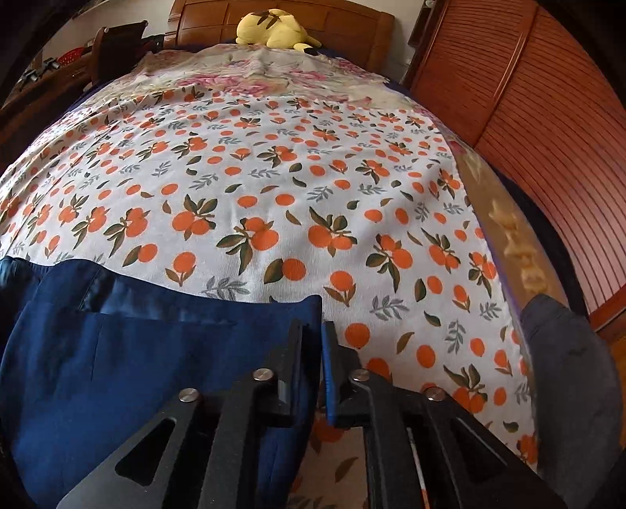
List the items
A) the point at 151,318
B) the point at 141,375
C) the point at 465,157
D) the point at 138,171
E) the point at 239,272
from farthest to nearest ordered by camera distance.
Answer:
the point at 465,157 → the point at 138,171 → the point at 239,272 → the point at 151,318 → the point at 141,375

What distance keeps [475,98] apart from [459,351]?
0.916 metres

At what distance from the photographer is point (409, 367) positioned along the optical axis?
0.156m

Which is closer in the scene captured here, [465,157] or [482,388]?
[482,388]

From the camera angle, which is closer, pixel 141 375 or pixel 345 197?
pixel 141 375

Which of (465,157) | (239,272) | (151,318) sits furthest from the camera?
(465,157)

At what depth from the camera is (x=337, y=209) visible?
237 mm

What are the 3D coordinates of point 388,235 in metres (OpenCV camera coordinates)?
(0.075, -0.031, 0.227)

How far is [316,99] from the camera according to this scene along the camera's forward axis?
1.511 feet

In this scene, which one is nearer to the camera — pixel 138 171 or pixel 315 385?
pixel 315 385

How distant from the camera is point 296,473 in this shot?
0.099m

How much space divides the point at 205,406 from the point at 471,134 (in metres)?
0.958

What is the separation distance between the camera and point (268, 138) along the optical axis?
1.005ft

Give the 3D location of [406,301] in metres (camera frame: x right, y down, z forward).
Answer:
(0.079, 0.029, 0.189)

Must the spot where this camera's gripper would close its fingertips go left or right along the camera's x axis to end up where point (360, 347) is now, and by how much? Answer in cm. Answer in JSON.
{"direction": "right", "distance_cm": 3.3}

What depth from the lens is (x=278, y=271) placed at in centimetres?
18.1

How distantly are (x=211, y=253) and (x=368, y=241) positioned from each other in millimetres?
137

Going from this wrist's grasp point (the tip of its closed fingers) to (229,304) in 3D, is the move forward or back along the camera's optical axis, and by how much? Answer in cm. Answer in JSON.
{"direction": "forward", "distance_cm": 2.7}

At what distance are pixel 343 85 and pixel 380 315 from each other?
82.5 cm

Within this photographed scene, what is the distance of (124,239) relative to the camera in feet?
0.540

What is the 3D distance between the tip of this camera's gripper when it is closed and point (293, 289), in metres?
0.051

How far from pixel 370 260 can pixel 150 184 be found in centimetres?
24.3

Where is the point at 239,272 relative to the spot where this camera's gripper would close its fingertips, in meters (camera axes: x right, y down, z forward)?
(-0.054, -0.033, 0.044)

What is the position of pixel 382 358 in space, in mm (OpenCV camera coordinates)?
(50, 65, 158)

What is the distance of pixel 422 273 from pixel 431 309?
3.6cm

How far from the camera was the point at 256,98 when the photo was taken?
0.426 metres

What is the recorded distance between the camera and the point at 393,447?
0.153 ft
